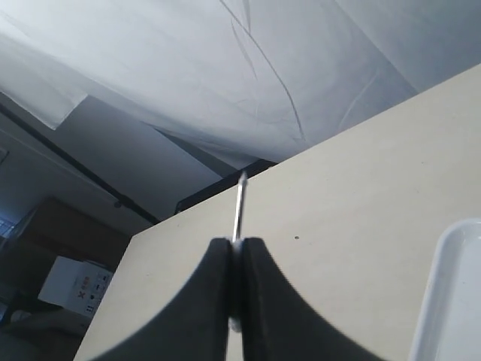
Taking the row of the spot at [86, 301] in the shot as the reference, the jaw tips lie above it.
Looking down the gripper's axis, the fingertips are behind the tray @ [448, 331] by 5.7 inches.
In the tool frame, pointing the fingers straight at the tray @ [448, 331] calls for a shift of 7.1 inches to the right and 6.7 inches down.
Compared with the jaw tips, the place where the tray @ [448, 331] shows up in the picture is lower.
